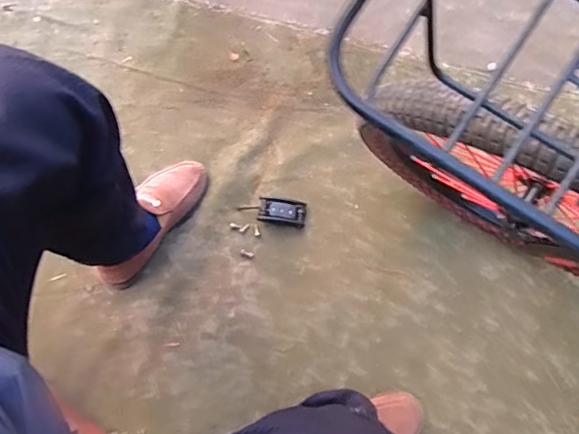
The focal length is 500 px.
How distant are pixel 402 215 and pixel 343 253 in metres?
0.13

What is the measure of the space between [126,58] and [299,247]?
0.54 meters

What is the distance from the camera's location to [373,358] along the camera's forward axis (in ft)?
2.67

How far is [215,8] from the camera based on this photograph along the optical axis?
3.498 feet

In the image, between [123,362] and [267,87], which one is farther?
[267,87]

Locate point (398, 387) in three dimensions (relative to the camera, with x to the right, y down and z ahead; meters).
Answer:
(0.172, 0.269, 0.795)

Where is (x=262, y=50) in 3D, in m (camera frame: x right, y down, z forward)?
(-0.056, -0.346, 1.026)

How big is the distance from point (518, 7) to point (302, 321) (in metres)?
0.80

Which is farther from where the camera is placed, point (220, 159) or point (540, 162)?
point (220, 159)

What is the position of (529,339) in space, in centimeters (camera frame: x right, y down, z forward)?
(39.8, 20.3, 83.5)

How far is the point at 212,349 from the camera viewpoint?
0.82m

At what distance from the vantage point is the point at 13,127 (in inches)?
16.51

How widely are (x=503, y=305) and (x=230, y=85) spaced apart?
2.133 feet

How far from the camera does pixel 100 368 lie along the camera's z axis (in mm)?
816

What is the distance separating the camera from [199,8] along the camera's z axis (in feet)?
3.50

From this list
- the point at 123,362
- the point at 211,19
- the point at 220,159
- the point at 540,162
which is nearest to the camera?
the point at 540,162

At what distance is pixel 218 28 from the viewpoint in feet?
3.43

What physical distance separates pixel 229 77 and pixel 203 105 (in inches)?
3.12

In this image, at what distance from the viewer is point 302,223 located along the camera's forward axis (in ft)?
2.94

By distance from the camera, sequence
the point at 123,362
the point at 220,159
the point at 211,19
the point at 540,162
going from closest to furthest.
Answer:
the point at 540,162 < the point at 123,362 < the point at 220,159 < the point at 211,19

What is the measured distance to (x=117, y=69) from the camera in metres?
1.02

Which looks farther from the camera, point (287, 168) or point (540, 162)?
point (287, 168)

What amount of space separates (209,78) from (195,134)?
0.13 metres
